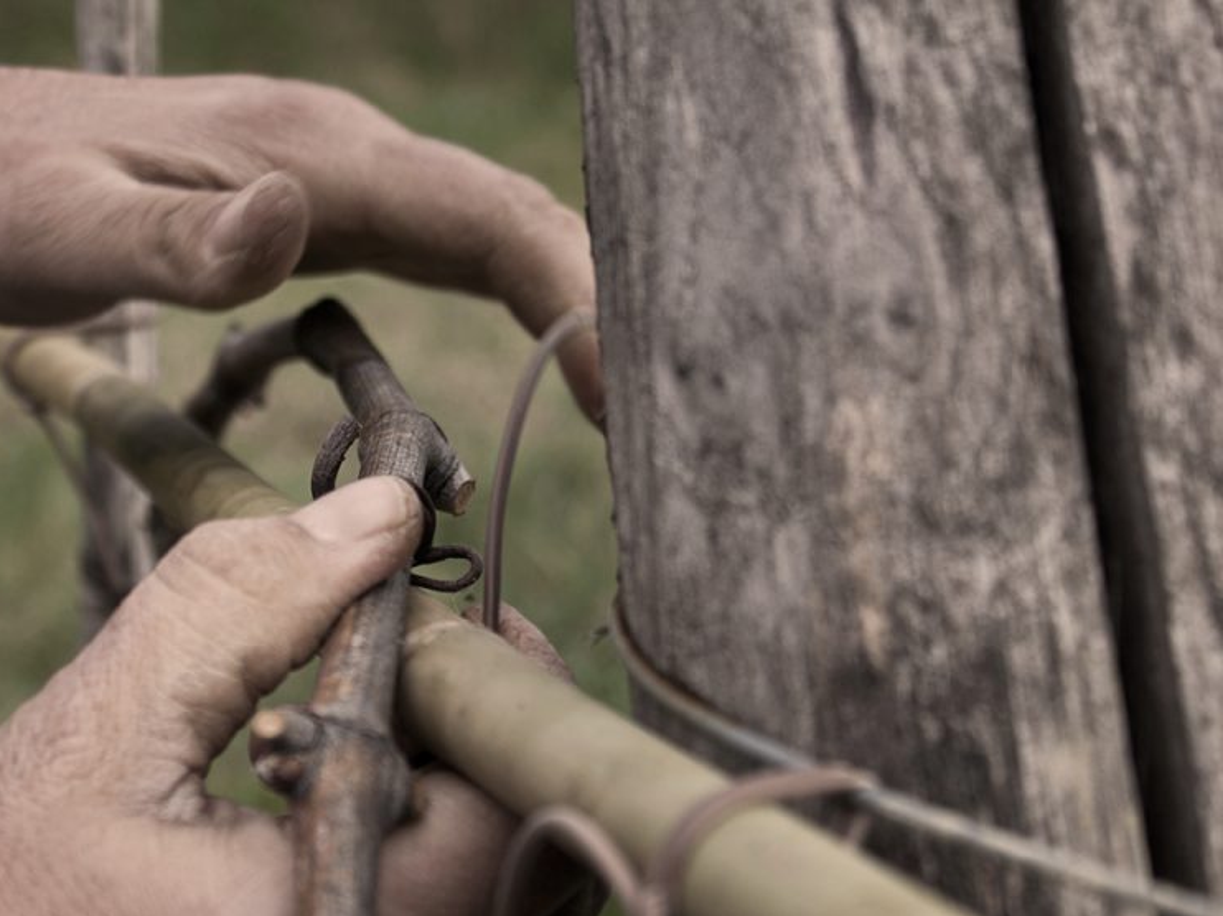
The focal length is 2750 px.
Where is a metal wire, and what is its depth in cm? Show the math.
Position in the image: (511, 450)
Opposite edges: (485, 623), (569, 308)
Size in the image = √((569 − 485)² + (623 − 308)²) = 326 px
Physical size ≈ 5.5 cm
Distance from the camera = focal length × physical size / size in the image = 2750 × 5.5 / 326 = 46.4 cm
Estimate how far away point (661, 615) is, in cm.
40.2
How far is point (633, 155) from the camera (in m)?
0.40
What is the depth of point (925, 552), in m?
0.38
